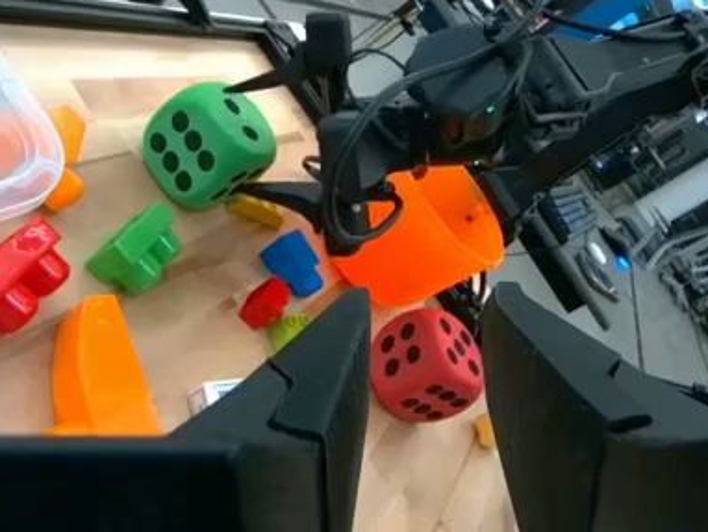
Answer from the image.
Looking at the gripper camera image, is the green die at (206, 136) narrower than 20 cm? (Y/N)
Y
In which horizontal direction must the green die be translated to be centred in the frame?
Right
